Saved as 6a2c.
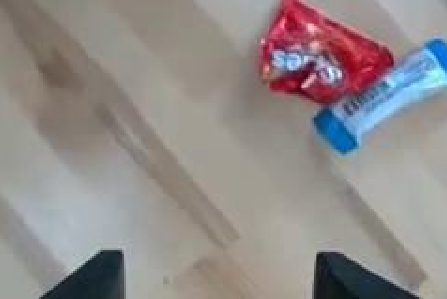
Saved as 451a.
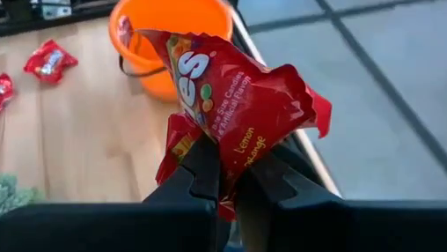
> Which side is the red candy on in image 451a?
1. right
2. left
2
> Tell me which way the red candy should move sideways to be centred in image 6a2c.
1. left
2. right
1
